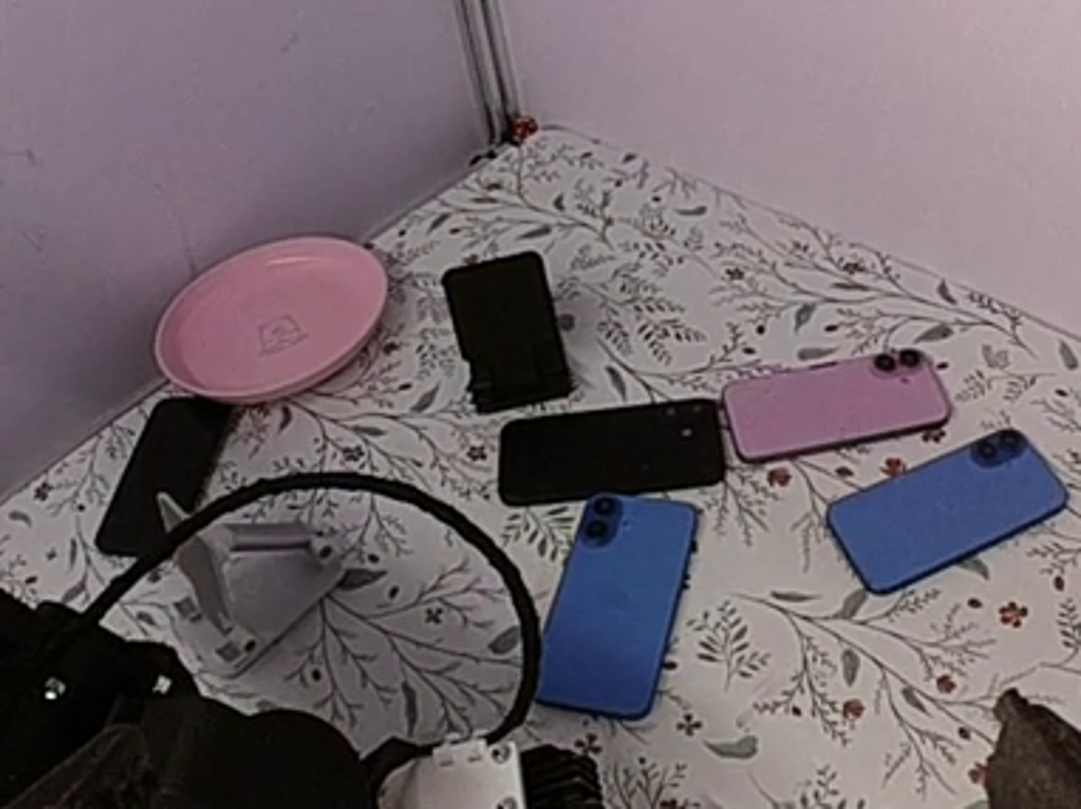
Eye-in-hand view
Operator: How long would the black phone at pixel (632,451) be if I held it up to a ruler? (Unit: cm)
Robot: Approximately 14.4 cm
Operator: gripper aperture needed for the lighter blue phone at pixel (621,592)? (Unit: cm)
Robot: Approximately 7.0 cm
Operator: What is the depth value of the black phone at pixel (632,451)? (Unit: cm)
Robot: Approximately 61.8 cm
Operator: how far away is the pink phone at pixel (889,394) from the camera in this shot
(Unit: cm)
Robot: Approximately 61.7 cm
